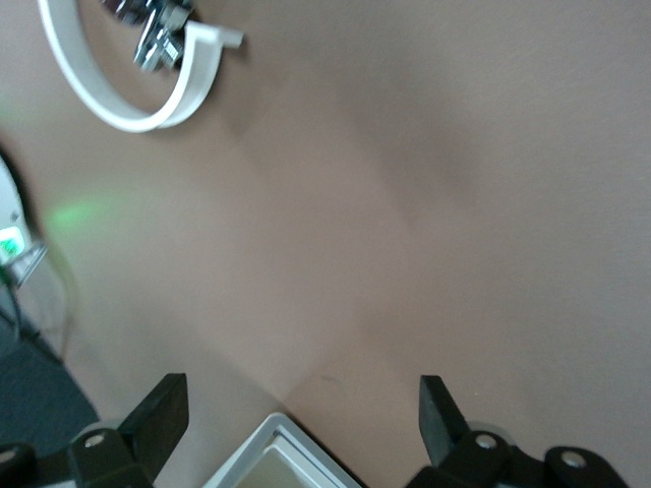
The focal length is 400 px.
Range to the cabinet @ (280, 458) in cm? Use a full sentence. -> The estimated depth of the cabinet @ (280, 458) from the camera is 36.6 cm.
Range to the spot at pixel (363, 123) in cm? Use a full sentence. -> The estimated depth of the spot at pixel (363, 123) from the camera is 23.8 cm.
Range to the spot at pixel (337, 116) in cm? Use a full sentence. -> The estimated depth of the spot at pixel (337, 116) from the camera is 24.4 cm.
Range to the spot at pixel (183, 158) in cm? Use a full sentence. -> The estimated depth of the spot at pixel (183, 158) from the camera is 32.0 cm.
